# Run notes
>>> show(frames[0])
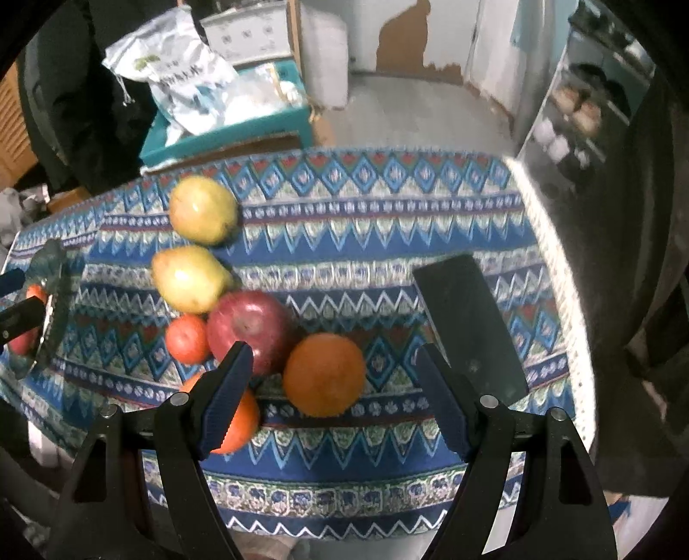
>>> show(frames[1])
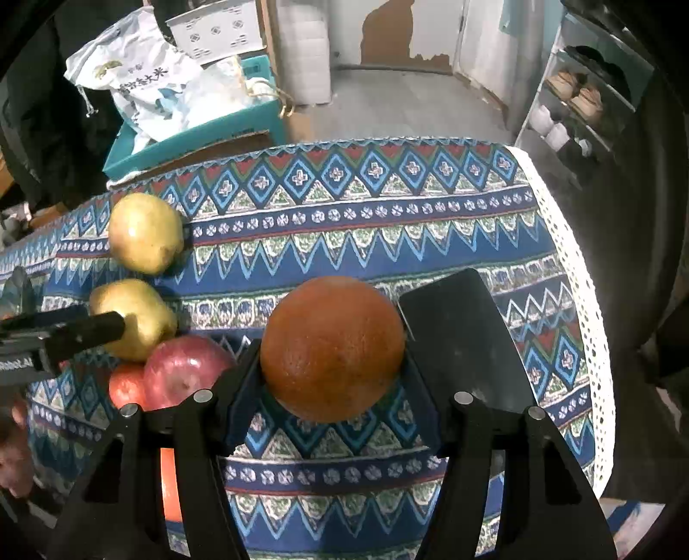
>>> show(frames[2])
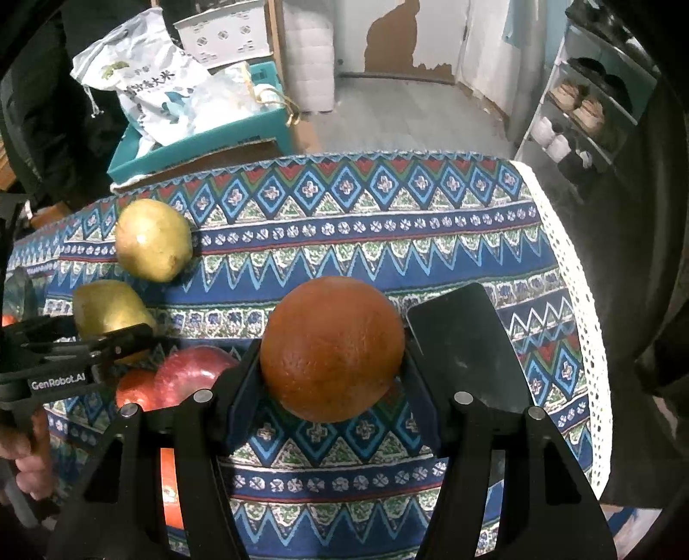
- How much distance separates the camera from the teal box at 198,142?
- ~353 mm
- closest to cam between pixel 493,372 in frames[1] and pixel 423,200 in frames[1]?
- Pixel 493,372 in frames[1]
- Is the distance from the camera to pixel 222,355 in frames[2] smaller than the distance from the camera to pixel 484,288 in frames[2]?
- Yes
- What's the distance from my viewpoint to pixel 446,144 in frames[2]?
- ~869 mm
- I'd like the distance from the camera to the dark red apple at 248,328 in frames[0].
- ~180 mm
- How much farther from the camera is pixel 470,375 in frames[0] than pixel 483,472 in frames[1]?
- 156 mm
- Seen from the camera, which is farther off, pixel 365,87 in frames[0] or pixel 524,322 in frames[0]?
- Pixel 365,87 in frames[0]
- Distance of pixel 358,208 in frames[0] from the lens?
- ~286 mm
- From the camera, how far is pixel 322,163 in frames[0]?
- ~296 mm
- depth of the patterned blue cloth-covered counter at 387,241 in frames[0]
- ~272 mm
